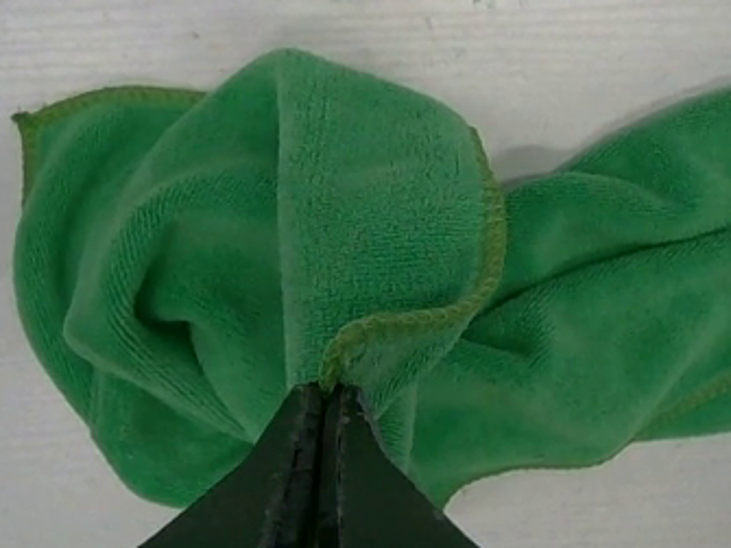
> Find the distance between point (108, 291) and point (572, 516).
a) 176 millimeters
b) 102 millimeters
a
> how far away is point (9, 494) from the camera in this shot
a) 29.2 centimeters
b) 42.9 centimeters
a
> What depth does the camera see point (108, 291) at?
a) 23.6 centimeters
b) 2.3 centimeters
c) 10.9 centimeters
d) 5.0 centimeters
a
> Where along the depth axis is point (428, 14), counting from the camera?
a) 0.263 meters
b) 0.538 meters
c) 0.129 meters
a
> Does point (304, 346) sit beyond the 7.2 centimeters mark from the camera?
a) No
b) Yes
b
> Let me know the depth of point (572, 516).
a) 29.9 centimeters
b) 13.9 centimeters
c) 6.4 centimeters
a
